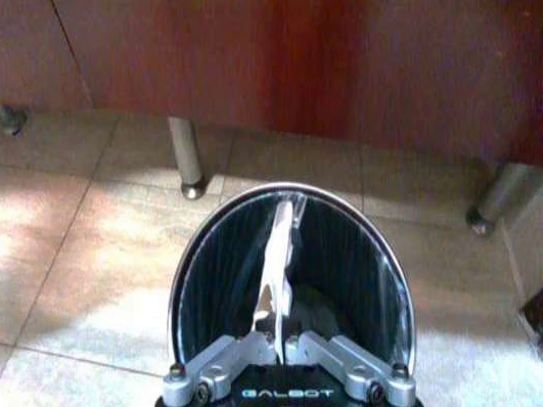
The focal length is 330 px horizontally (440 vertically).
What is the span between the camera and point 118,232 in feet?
2.21

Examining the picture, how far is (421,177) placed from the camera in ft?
2.49

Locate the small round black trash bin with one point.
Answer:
[216, 264]

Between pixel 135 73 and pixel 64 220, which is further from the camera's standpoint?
pixel 64 220

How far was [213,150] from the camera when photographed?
78.6cm

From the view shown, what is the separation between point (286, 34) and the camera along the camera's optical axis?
439 millimetres

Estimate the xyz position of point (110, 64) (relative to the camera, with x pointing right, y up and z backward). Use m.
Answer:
(-0.244, 0.157, -0.500)

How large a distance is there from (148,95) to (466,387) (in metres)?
0.62

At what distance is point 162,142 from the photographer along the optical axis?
2.623ft

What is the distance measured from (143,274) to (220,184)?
0.715 ft

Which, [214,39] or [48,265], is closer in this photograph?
[214,39]

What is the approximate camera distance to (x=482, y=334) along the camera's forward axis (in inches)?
23.17

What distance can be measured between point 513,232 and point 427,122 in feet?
1.07

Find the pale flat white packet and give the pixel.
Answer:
(277, 275)

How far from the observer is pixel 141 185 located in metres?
0.74

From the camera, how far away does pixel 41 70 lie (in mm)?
519

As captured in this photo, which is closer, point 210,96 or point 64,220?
point 210,96

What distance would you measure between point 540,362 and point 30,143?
1115mm

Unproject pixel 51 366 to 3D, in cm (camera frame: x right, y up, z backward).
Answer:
(-37.7, -20.9, -54.6)
